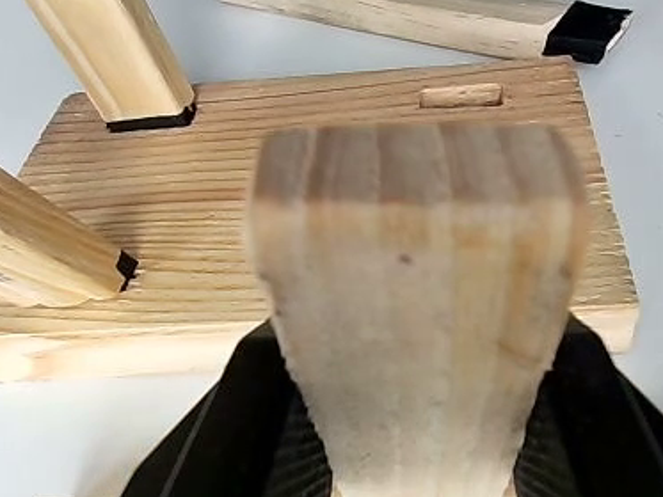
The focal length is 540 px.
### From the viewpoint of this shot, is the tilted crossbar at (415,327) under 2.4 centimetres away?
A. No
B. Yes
A.

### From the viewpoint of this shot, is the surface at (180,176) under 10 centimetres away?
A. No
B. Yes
A.

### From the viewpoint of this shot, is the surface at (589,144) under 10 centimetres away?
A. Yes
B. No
B.

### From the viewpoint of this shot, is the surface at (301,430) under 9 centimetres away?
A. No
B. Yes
B.

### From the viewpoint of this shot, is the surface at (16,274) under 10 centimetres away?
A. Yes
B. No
B.

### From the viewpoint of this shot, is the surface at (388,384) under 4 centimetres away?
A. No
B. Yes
A.

